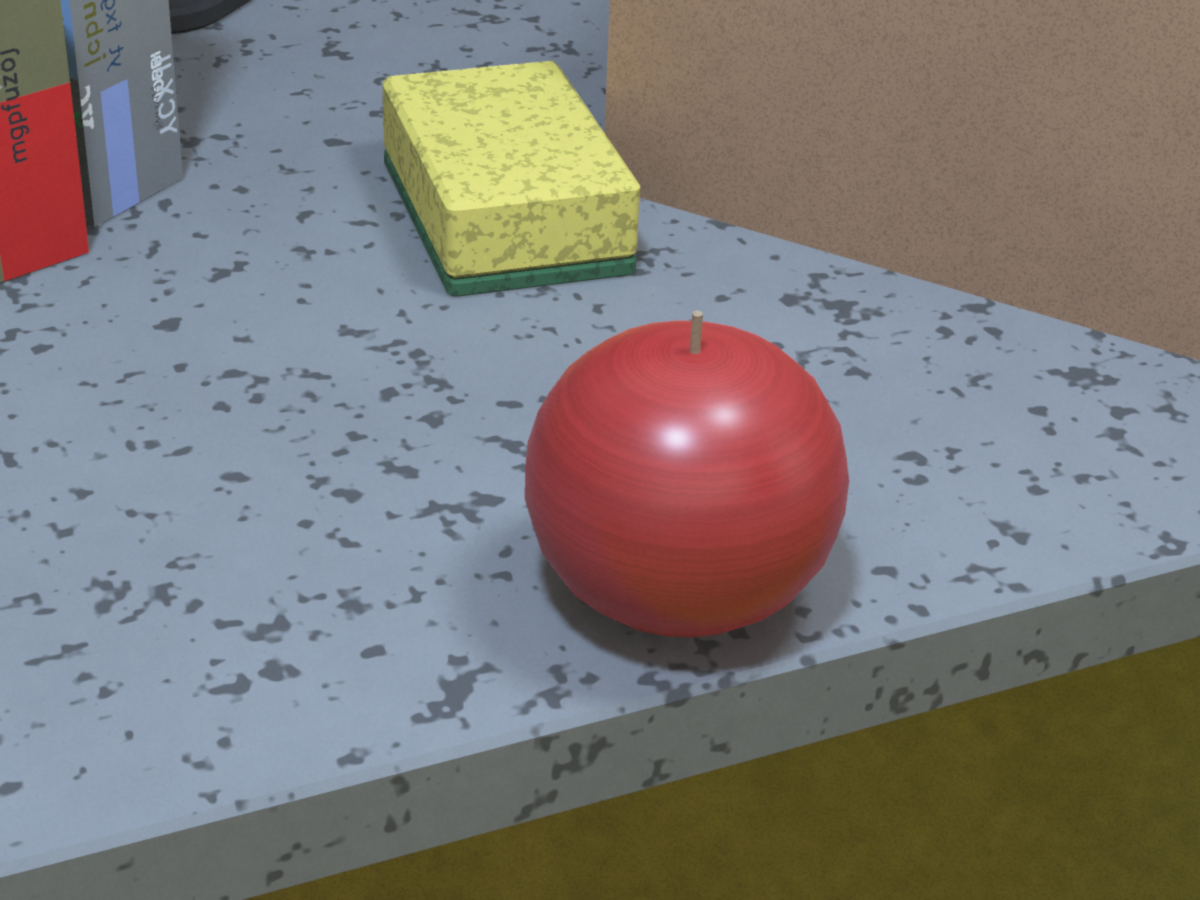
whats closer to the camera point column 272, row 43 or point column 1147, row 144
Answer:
point column 1147, row 144
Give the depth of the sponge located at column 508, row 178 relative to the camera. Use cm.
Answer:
65 cm
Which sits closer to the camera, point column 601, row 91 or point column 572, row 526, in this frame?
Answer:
point column 572, row 526
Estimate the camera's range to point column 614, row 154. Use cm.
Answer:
67 cm
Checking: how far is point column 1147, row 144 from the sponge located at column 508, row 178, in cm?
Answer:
19 cm
